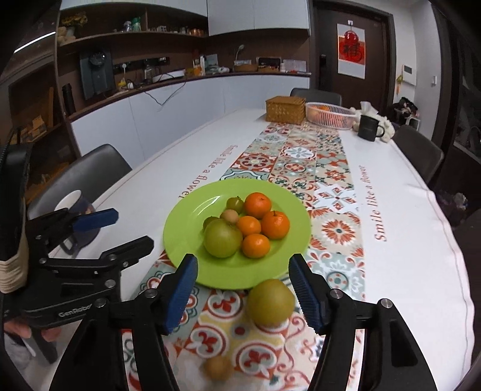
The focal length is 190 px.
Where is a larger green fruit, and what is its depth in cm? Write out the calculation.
Location: (222, 238)
Endpoints: (205, 230), (238, 248)
Span in the image = √((238 − 205)² + (248 − 230)²) = 38 px
Real span ≈ 4.7 cm
Depth = focal length × real span ÷ span in the image = 190 × 4.7 ÷ 38 = 23.5 cm
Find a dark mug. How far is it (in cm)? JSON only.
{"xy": [368, 125], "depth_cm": 56.8}
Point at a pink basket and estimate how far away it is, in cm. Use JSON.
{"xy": [324, 114], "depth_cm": 66.6}
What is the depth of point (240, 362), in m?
0.141
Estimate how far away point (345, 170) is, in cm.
41.2
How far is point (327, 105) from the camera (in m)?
0.799
